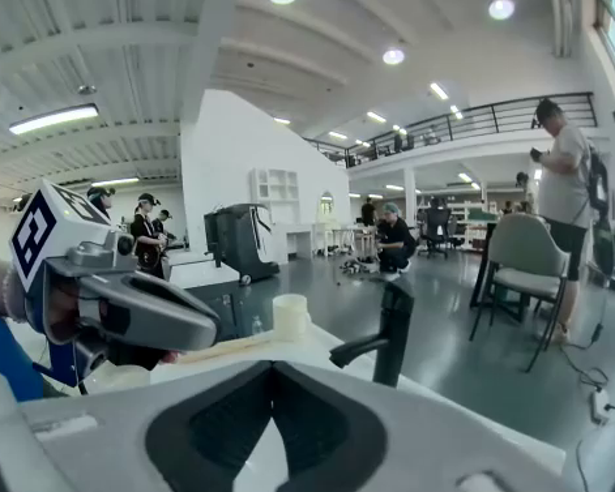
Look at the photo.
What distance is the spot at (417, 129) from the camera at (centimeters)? 541.7 centimeters.
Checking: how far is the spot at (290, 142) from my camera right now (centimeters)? 424.2 centimeters.
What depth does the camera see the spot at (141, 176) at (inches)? 146.8 inches.
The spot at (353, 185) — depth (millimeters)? 7669 millimeters.
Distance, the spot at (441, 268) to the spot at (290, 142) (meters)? 3.895 meters.
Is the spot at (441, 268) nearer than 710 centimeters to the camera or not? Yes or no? Yes.
